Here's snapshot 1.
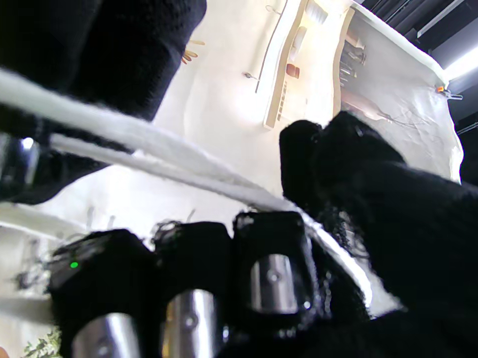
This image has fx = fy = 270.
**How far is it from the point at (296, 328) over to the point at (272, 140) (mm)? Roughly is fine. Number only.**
594

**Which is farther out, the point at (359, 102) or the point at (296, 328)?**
point at (359, 102)

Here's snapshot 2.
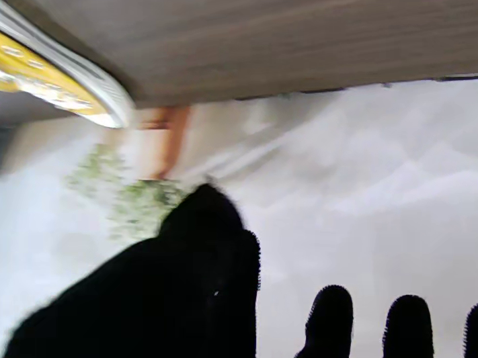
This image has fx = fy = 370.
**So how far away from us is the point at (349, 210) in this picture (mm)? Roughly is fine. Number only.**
335

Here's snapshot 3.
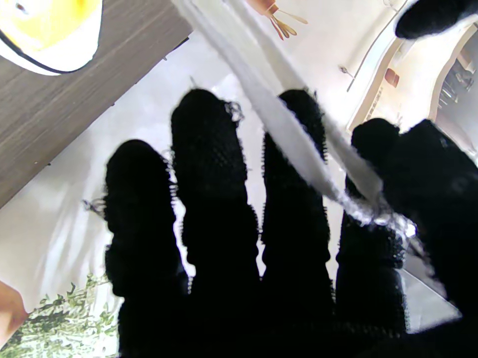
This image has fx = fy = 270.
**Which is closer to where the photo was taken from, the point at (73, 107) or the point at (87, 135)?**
point at (73, 107)

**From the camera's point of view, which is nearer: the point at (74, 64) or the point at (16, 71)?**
point at (74, 64)

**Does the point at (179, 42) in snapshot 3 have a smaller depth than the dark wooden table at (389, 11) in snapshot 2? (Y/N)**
N.

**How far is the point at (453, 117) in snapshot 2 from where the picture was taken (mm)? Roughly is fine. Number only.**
300

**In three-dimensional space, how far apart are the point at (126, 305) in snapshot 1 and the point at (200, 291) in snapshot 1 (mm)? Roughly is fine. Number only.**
19

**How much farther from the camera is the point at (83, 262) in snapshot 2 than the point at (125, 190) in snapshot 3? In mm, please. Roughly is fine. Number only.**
457

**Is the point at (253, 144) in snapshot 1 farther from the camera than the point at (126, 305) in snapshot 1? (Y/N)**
Y.

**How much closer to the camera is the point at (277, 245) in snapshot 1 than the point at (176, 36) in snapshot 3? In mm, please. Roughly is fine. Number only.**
370

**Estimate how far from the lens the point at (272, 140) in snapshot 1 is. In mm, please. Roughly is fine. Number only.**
640

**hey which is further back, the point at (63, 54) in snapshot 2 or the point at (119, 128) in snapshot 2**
point at (119, 128) in snapshot 2

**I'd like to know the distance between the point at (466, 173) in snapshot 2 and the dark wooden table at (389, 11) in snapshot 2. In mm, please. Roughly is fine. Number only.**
144

